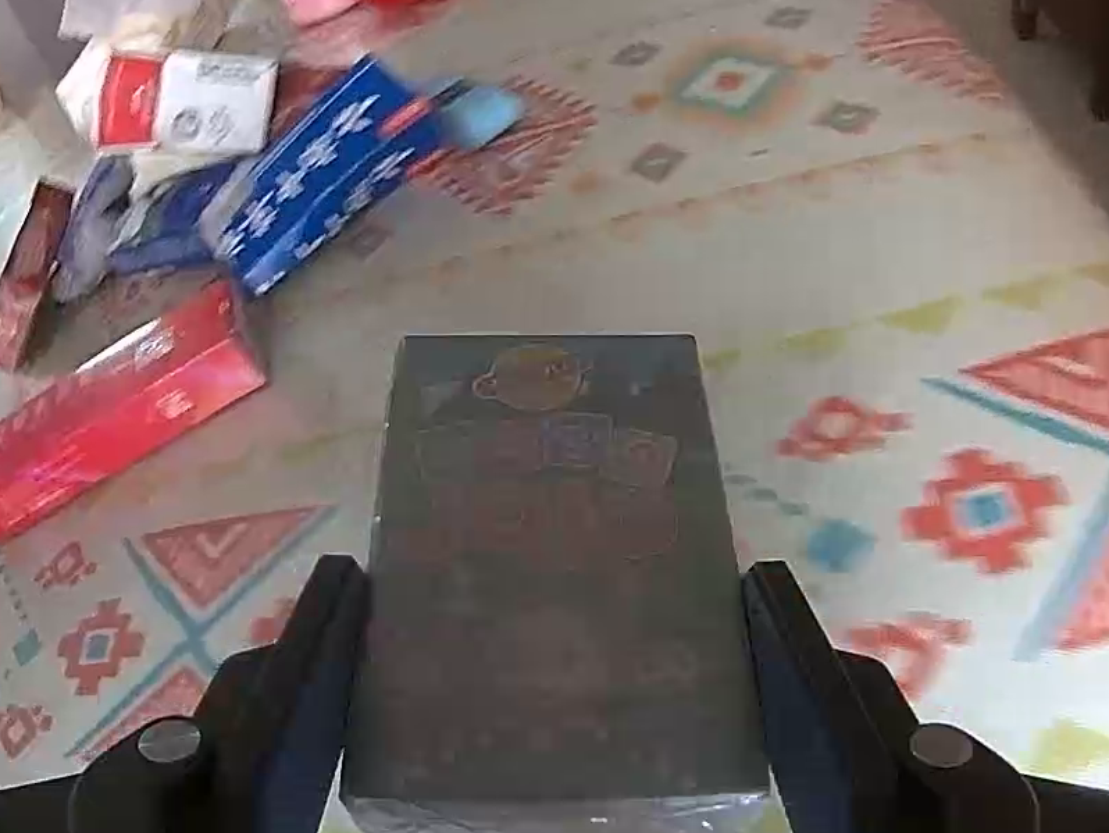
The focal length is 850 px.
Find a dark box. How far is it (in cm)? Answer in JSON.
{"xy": [551, 677], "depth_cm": 10.4}
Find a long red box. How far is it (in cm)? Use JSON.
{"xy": [196, 356], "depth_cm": 27.0}
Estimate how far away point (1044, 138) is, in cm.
25.2
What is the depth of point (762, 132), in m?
0.297
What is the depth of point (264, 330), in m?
0.310
